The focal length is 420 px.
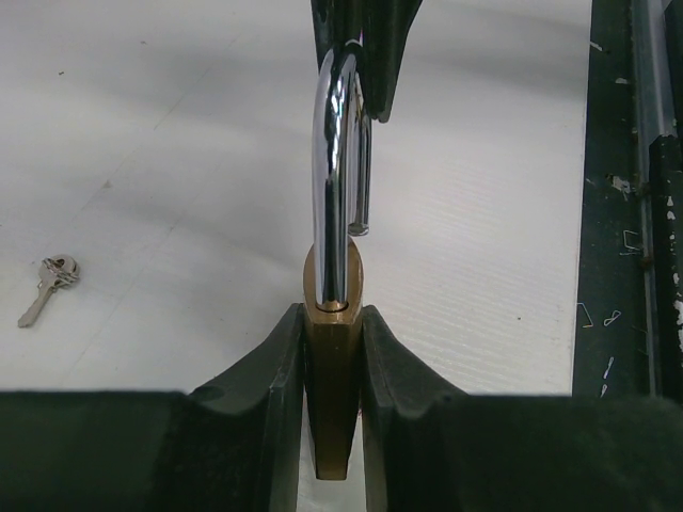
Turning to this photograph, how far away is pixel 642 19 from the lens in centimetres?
34.1

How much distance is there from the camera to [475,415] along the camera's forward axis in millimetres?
33

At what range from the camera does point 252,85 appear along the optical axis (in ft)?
0.852

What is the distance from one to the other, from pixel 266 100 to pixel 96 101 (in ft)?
0.331

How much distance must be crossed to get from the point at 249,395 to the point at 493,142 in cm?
22.1

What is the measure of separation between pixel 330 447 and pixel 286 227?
11.7 centimetres

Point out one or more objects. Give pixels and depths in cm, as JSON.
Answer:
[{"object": "shackle", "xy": [331, 160], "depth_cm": 9.3}]

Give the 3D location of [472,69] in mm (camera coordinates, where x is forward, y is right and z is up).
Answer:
(281, 88, 131)

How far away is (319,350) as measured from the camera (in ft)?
0.324

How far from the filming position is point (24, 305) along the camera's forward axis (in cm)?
17.4

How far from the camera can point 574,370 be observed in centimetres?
18.9

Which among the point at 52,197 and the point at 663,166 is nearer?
the point at 52,197

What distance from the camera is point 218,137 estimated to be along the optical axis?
23.4 centimetres

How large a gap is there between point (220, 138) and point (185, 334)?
4.63 inches

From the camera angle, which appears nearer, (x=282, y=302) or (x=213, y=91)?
(x=282, y=302)

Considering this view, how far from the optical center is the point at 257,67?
10.61 inches

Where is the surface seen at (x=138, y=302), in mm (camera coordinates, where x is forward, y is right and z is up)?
(178, -89, -17)

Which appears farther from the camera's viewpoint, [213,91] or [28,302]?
[213,91]
